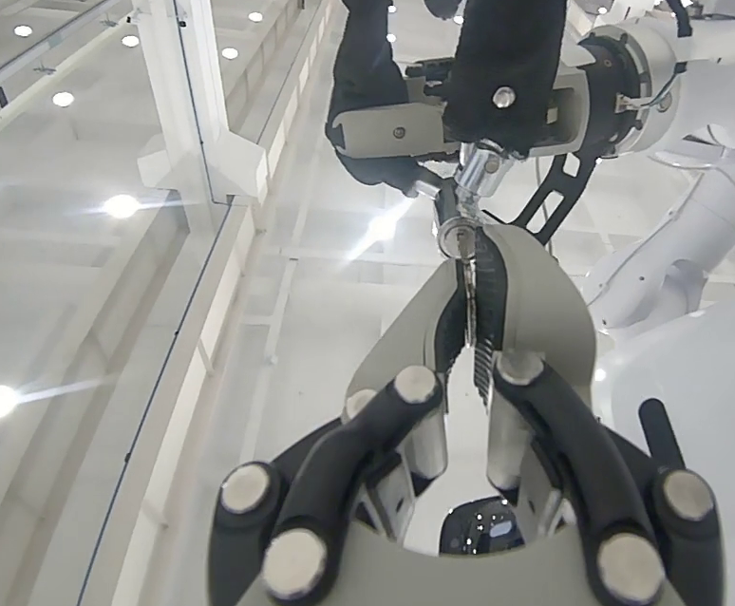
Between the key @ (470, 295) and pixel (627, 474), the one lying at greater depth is the key @ (470, 295).
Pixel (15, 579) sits two hundred seventy-five centimetres from the camera.
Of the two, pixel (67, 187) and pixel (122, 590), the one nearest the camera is pixel (122, 590).
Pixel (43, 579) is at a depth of two hundred seventy-eight centimetres.
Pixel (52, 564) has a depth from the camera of two hundred eighty-four centimetres.
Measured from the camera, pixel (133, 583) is two hundred ninety centimetres away.
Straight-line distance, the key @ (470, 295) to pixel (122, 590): three hundred forty-one centimetres.
